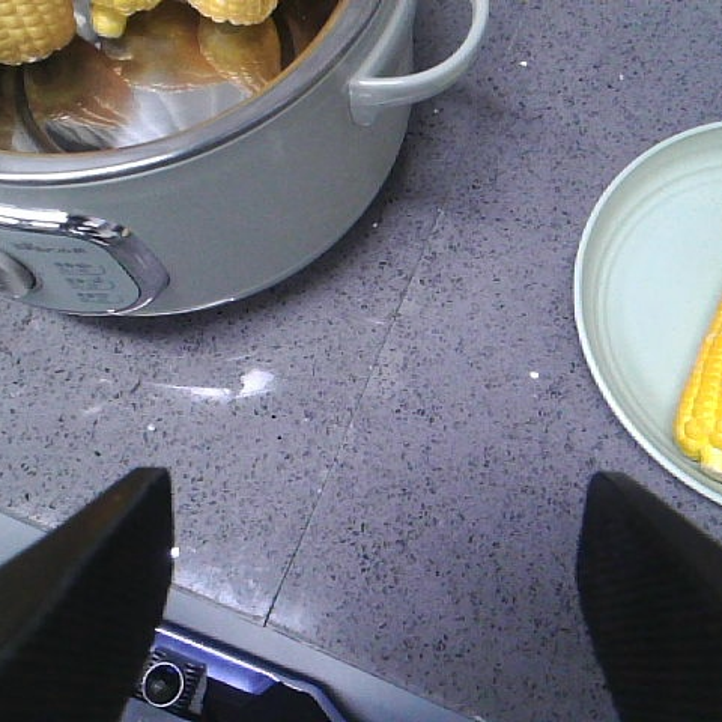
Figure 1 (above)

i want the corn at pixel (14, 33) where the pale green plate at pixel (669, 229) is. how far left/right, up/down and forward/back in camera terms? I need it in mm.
Right by 295 millimeters, then down by 73 millimeters, then forward by 61 millimeters.
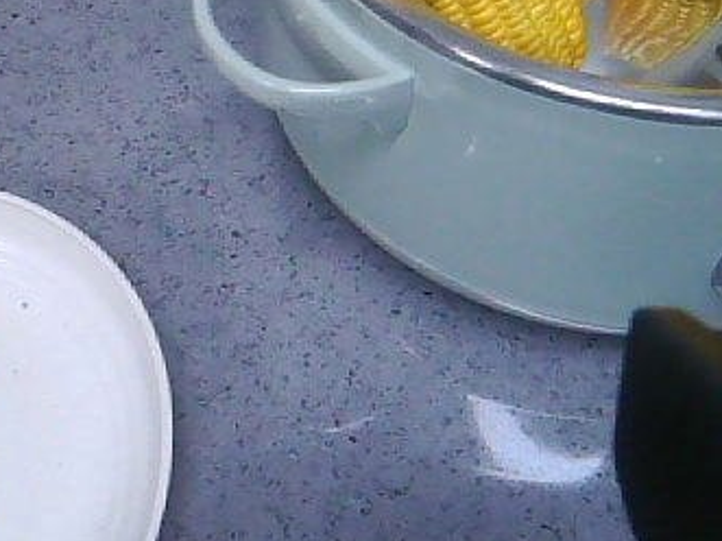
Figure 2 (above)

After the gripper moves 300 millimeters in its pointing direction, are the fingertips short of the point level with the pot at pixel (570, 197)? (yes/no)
No.
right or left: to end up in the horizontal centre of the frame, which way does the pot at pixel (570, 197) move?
Left.
